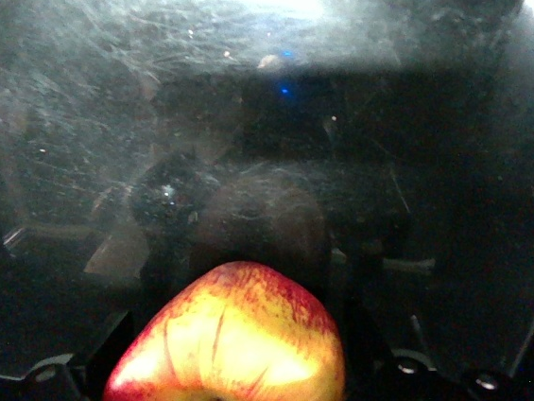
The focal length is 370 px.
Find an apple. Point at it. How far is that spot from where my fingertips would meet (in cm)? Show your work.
Where the fingertips would meet: at (242, 316), depth ≈ 16.4 cm
Apple: at (245, 335), depth ≈ 10.7 cm
Ahead = object depth − fingertip depth = 10.7 − 16.4 = -5.7 cm
Right of the fingertips ≈ 0.4 cm
Down from the fingertips ≈ -1.6 cm
Straight-line distance = √(ahead² + right² + down²) = √((-5.7)² + 0.4² + (-1.6)²) = 5.9 cm
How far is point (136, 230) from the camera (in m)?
0.145
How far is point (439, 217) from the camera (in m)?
0.132
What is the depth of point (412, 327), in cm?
15.1
